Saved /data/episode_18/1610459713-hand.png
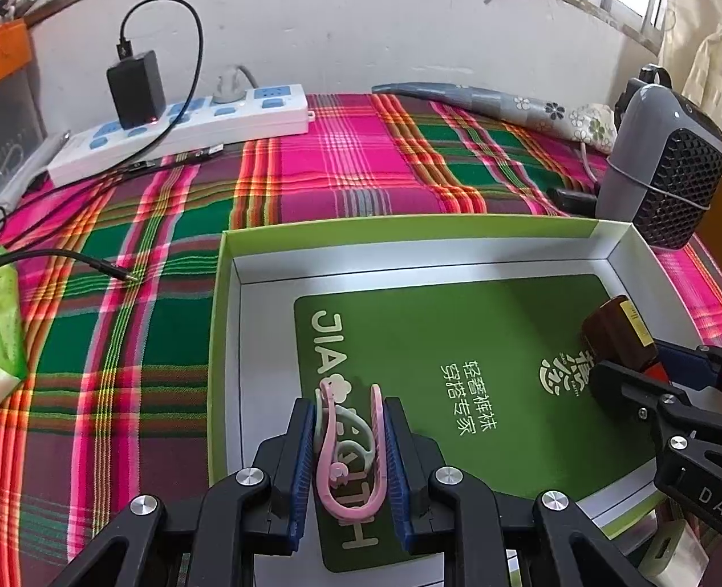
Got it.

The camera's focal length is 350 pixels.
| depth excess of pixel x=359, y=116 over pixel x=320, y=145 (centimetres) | 4.4 |
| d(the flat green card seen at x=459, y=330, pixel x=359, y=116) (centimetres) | 24.4 |
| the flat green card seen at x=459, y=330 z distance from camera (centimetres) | 15.6 |
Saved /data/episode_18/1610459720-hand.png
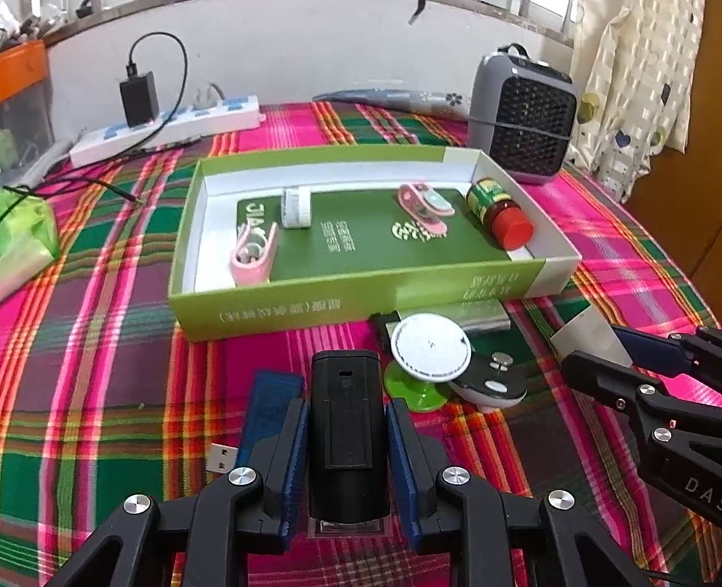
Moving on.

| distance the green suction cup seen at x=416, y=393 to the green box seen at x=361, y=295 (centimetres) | 5.3 |
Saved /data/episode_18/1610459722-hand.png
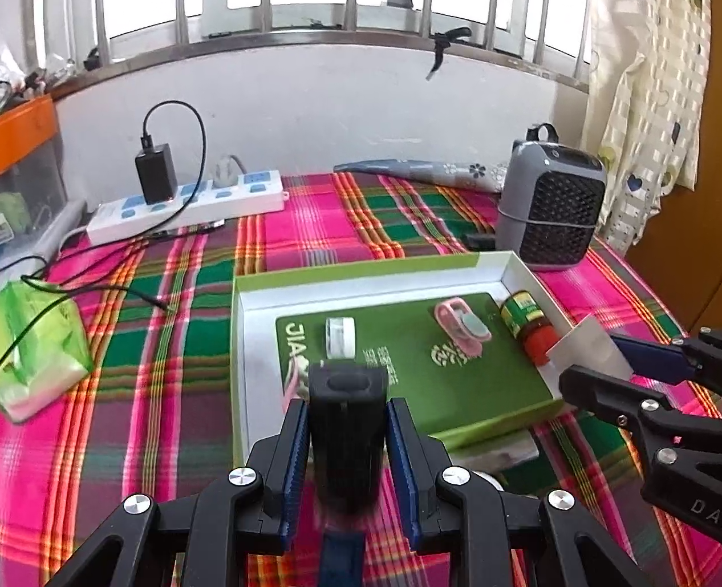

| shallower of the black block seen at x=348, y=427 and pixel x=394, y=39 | black block seen at x=348, y=427 |
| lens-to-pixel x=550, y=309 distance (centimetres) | 25.2 |
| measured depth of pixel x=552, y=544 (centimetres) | 5.1 |
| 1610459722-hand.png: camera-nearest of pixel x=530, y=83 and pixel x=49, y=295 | pixel x=49, y=295 |
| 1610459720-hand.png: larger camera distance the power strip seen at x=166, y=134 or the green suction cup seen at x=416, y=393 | power strip |
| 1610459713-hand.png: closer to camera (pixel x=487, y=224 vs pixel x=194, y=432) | pixel x=194, y=432 |
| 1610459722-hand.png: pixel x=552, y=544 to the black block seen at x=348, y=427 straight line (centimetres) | 7.2 |
